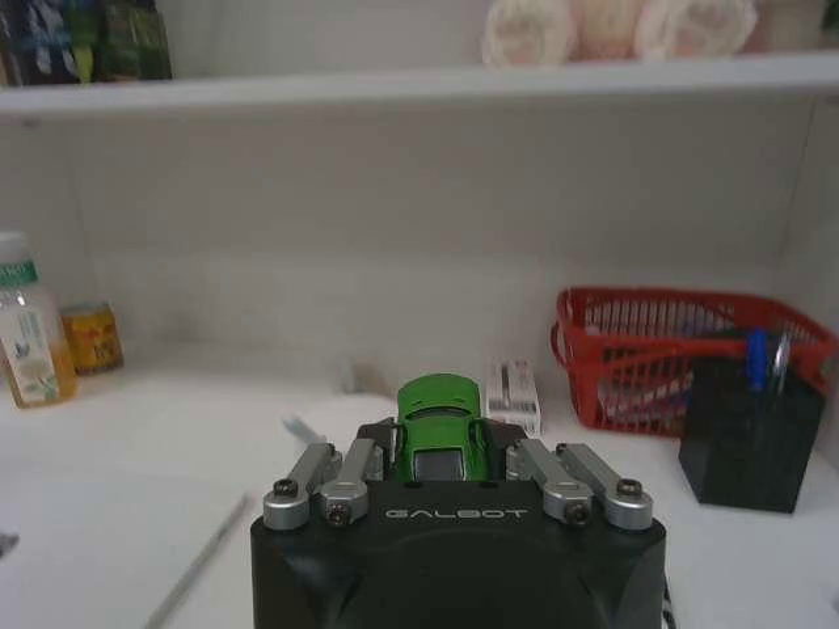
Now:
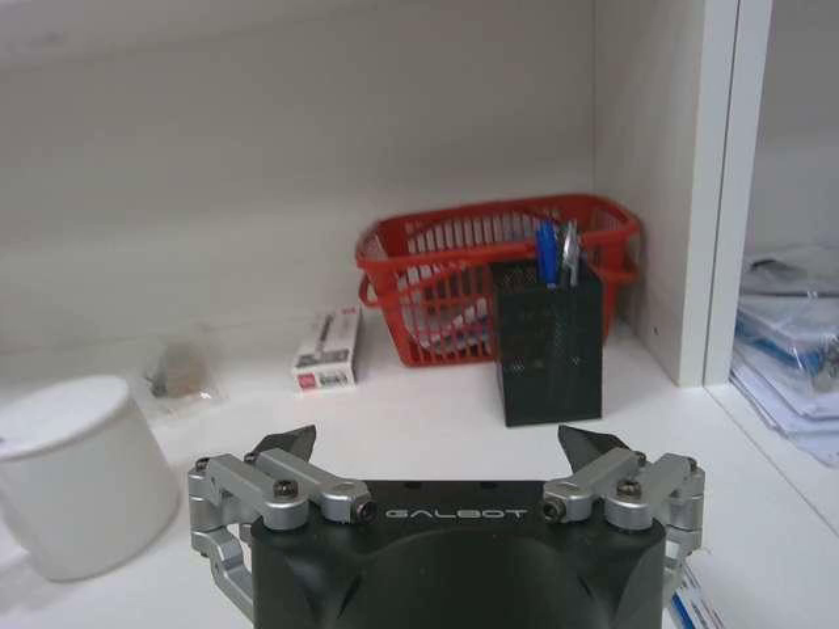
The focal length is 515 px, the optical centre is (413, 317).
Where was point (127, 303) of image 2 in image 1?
[317, 319]
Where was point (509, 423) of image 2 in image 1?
[700, 500]
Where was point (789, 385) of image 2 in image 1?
out of view
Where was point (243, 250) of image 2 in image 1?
[432, 292]
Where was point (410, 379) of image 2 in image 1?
[592, 440]
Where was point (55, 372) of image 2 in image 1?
[254, 368]
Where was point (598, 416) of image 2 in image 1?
[790, 512]
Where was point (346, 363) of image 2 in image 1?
[536, 415]
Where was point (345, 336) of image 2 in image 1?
[526, 388]
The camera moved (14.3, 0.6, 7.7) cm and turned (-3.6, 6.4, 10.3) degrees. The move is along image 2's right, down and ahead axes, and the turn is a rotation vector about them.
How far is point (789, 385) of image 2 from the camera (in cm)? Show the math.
Match in image 1: out of view, so can't triangulate
Depth ≈ 35.4 cm
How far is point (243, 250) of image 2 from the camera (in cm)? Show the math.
Match in image 1: (432, 292)
Lens distortion: small
With the camera's turn undone = (432, 292) rotated by (3.6, -6.4, -10.3) degrees = (367, 262)
Disparity in x = 367 - 243 = 124 px
Pixels from centre = 367 - 413 = -46 px
Depth = (focal length · move right - pixels from centre · move ahead) / disparity = (515 · 14.3 - (-46) · 7.7) / 124 = (7364.5 - (-354.2)) / 124 = 7718.7 / 124 = 62.2 cm
